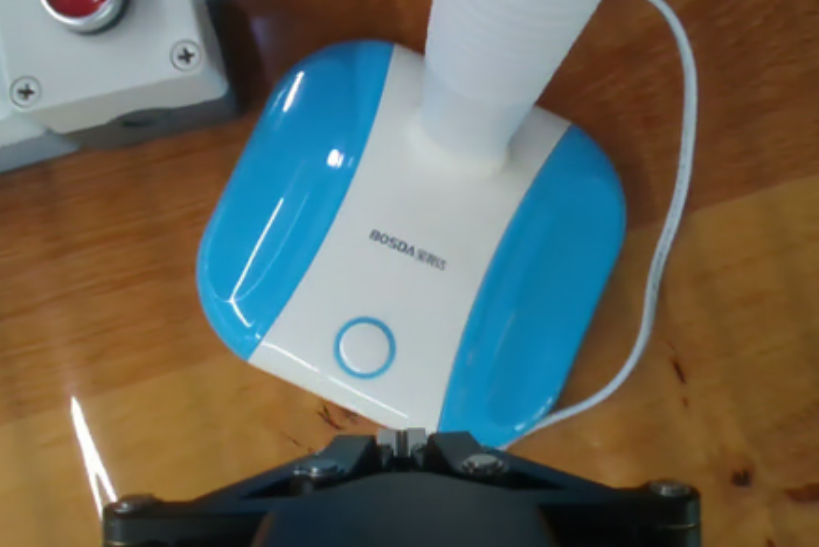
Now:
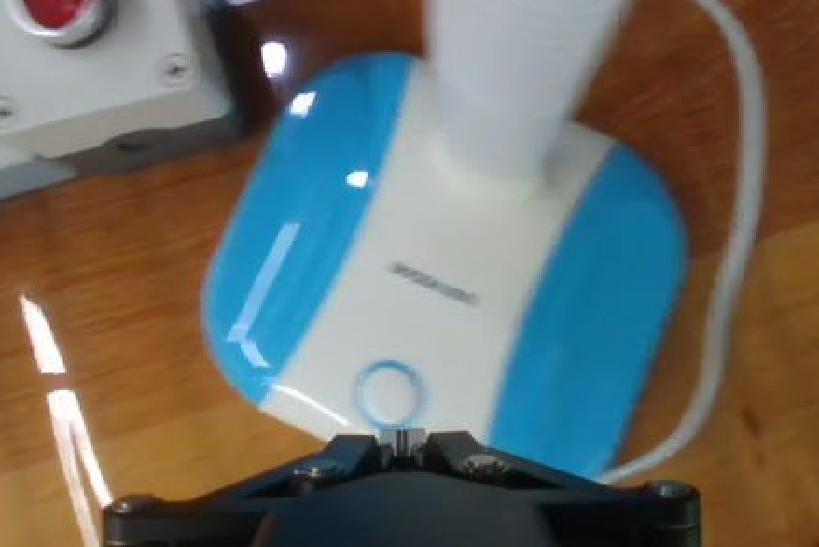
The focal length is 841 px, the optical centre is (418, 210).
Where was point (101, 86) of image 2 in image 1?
[115, 70]
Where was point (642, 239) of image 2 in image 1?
[593, 212]
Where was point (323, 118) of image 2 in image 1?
[312, 100]
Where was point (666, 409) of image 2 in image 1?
[611, 361]
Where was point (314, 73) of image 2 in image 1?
[302, 58]
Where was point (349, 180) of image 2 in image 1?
[335, 156]
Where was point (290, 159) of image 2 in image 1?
[280, 137]
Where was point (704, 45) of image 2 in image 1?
[650, 39]
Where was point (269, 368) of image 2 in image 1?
[259, 327]
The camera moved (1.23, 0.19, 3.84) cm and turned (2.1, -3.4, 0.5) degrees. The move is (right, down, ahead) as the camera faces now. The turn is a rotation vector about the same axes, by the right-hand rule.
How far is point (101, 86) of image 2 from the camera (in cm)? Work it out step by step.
In image 1: (115, 70)
Lens distortion: small
Corrected for the turn = (115, 70) rotated by (-2.1, 3.4, -0.5) degrees = (171, 106)
Shift in x = 171 − 101 = 70 px
Pixels from centre = 171 − 418 = -247 px
Depth = (focal length × move right − pixels from centre × move ahead) ÷ shift = (841 × 1.23 − (-247) × 3.84) ÷ 70 = (1034.43 − (-948.48)) ÷ 70 = 1982.91 ÷ 70 = 28.3 cm
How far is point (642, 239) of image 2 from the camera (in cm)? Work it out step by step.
In image 1: (593, 212)
Lens distortion: small
Corrected for the turn = (593, 212) rotated by (-2.1, 3.4, -0.5) degrees = (646, 241)
Shift in x = 646 − 642 = 4 px, too small to triangulate
Depth ≈ 32.7 cm
